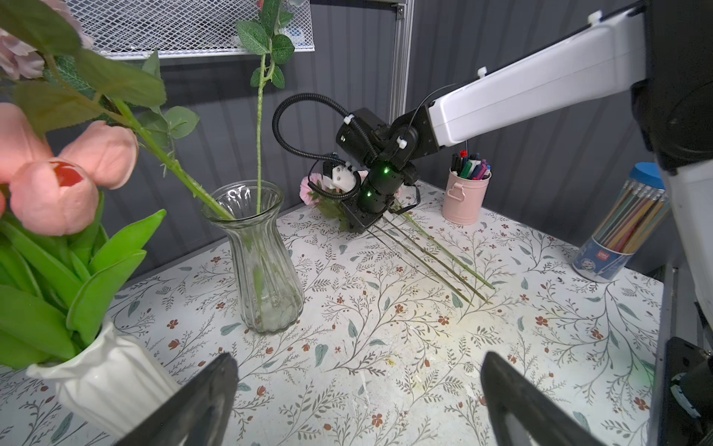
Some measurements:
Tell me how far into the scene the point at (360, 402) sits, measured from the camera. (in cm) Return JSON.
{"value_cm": 32.9}
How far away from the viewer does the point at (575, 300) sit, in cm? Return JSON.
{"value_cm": 45.0}
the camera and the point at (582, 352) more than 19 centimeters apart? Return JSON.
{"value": true}
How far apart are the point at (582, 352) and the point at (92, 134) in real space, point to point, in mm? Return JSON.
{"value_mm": 608}
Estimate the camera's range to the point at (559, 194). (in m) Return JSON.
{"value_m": 0.606}
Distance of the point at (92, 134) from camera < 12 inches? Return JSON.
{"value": true}
